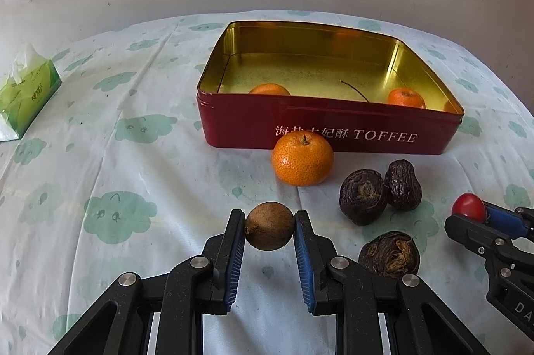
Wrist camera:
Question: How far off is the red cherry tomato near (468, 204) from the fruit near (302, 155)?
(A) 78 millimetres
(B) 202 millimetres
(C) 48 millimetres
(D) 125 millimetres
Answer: (D) 125 millimetres

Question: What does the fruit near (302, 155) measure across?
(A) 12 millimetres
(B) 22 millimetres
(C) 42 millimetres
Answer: (C) 42 millimetres

